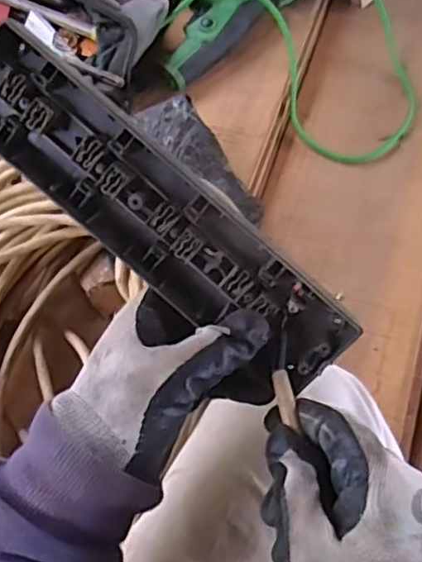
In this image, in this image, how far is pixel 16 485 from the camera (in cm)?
31.3

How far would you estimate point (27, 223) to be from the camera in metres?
0.562

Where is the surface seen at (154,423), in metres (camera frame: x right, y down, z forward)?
(-0.027, 0.069, 0.315)

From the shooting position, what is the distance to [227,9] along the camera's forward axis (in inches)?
29.01

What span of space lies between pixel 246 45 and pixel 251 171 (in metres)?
0.173

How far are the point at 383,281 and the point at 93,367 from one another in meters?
0.416

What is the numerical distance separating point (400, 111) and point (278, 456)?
55.5cm

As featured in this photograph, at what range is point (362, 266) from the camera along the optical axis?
2.220ft

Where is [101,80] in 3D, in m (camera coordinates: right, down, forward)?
(-0.116, -0.213, 0.668)

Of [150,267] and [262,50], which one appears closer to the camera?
[150,267]

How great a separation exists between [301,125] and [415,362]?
308mm

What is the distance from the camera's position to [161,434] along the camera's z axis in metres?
0.325

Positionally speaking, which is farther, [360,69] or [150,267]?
[360,69]

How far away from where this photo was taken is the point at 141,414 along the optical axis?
31.1 cm

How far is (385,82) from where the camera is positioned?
78.4 centimetres

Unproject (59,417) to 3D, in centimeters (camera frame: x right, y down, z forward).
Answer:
(-7.4, 6.7, 32.0)

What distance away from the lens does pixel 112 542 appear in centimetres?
32.8

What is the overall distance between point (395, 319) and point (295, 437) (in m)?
0.348

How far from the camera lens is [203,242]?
34.3 centimetres

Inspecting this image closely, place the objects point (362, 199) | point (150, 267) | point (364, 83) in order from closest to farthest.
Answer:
point (150, 267)
point (362, 199)
point (364, 83)

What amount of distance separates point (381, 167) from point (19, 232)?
16.09 inches

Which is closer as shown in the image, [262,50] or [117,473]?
[117,473]

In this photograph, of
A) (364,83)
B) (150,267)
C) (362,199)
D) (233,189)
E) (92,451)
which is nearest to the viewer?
(92,451)
